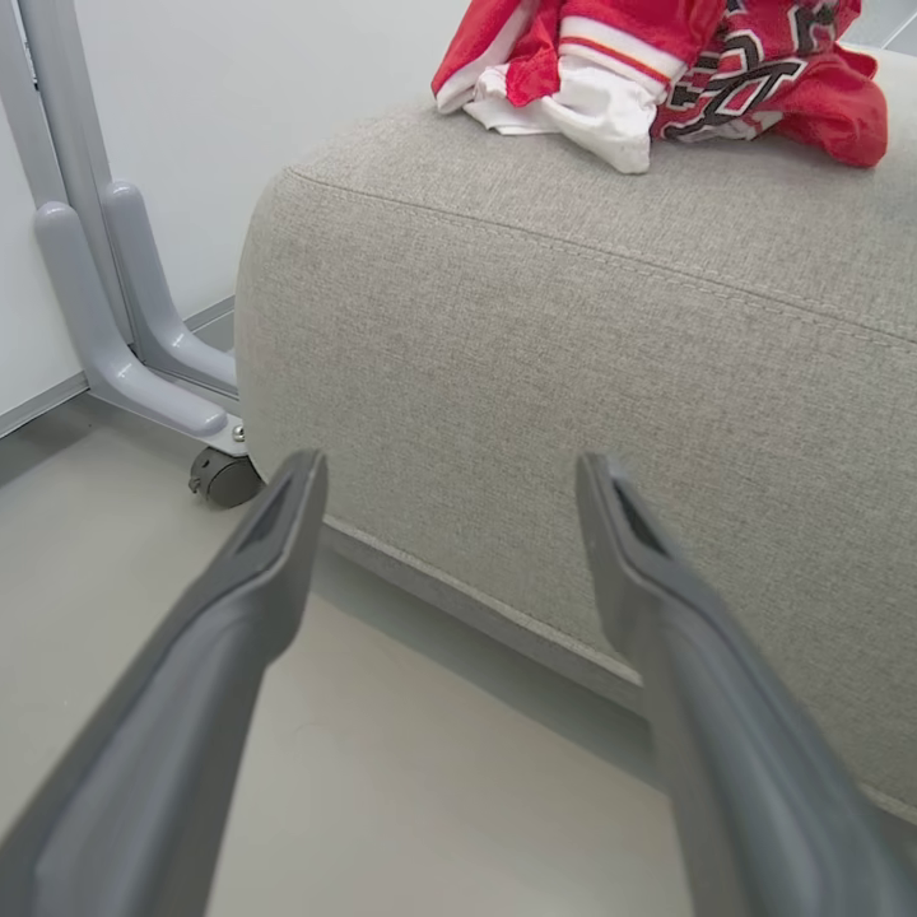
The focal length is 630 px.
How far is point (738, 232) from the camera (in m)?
0.261
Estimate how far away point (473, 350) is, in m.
0.295
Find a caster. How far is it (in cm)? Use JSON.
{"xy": [224, 475], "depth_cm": 56.1}
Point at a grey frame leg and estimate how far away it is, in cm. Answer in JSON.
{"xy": [80, 298], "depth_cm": 55.9}
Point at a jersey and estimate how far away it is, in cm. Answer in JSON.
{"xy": [738, 77], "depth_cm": 27.8}
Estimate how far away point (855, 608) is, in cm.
25.2
